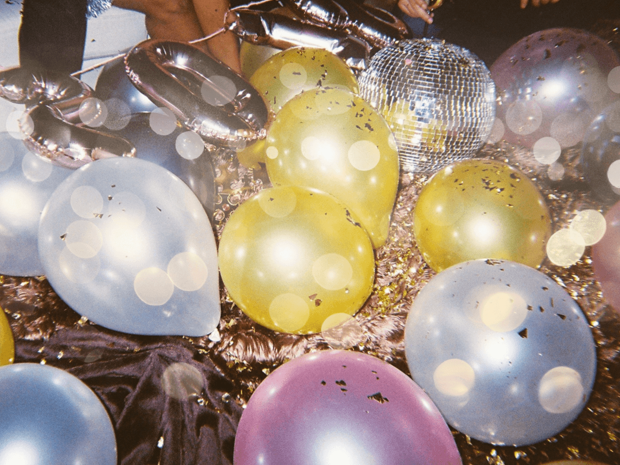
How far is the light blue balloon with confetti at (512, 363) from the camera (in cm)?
54.3
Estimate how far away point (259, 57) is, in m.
1.48
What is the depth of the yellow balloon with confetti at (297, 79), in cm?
111.8
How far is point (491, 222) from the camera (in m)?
0.77
